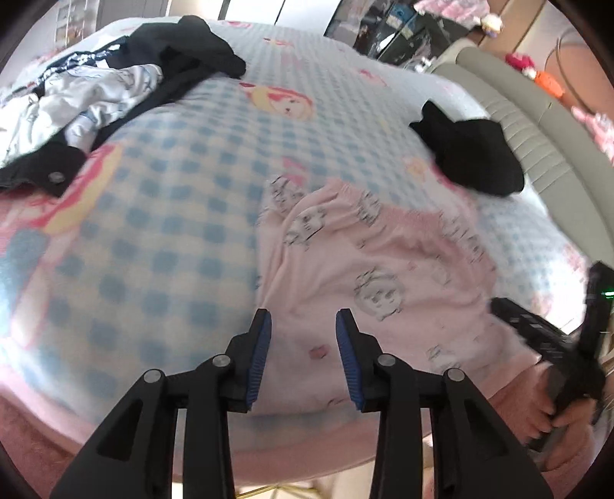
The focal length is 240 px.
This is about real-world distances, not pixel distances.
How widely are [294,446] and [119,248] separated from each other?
6.32 inches

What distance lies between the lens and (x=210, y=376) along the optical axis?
0.069 meters

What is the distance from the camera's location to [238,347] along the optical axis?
8.7 cm

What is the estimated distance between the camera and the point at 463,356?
167 millimetres

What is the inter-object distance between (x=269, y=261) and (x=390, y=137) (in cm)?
36.9

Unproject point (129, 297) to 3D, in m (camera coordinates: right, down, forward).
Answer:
(-0.097, 0.024, 0.107)

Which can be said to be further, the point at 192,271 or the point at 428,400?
the point at 192,271

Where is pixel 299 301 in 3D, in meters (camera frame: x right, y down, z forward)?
(-0.001, 0.028, 0.140)

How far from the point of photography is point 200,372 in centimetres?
7.0

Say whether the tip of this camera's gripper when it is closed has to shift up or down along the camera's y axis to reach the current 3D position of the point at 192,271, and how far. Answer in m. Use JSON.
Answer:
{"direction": "up", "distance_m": 0.025}

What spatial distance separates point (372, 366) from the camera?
76mm

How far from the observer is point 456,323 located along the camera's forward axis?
0.196 metres

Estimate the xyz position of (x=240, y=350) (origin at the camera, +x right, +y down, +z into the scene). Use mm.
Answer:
(-24, 38, 86)

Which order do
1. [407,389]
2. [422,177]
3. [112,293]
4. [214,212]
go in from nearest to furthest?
[407,389] → [112,293] → [214,212] → [422,177]

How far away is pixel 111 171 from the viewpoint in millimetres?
133

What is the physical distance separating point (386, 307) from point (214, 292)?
12.0 centimetres

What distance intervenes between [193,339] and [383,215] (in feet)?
0.571

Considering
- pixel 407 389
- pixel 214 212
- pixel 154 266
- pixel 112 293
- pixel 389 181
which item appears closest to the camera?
pixel 407 389

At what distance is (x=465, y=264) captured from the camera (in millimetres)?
240

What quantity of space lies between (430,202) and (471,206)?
0.193m

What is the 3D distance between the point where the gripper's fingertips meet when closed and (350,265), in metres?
0.059

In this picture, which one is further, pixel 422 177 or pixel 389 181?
pixel 422 177

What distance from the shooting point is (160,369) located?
9.8 centimetres

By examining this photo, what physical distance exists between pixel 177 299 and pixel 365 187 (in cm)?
20.9

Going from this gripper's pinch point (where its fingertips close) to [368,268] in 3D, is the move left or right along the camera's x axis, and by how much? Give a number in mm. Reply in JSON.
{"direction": "right", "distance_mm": 51}

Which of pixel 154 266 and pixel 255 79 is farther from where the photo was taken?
pixel 255 79

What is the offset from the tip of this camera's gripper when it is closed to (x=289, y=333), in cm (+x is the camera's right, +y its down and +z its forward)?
(-0.6, 1.0, -0.2)
